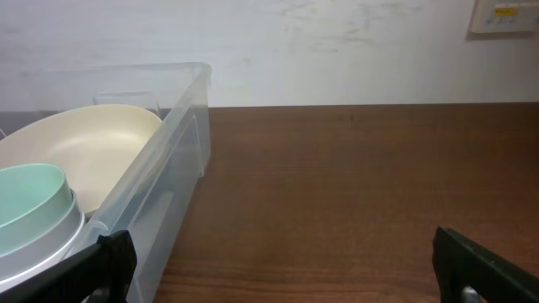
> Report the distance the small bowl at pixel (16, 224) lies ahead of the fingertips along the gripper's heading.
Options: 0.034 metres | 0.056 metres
0.056 metres
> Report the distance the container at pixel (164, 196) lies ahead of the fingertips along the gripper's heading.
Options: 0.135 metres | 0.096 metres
0.135 metres
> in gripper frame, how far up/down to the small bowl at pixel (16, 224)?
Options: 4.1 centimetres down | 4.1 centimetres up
4.1 centimetres down
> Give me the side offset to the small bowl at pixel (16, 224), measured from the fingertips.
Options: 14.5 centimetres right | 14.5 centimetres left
14.5 centimetres left
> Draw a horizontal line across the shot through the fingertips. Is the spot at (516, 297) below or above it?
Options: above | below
below
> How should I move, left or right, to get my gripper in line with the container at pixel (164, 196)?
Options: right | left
left
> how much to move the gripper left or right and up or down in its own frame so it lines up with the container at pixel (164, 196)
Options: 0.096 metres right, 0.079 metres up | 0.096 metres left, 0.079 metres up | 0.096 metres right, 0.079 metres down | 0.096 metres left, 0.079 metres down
0.096 metres left, 0.079 metres down
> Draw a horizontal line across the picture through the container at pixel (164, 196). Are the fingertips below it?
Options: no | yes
yes
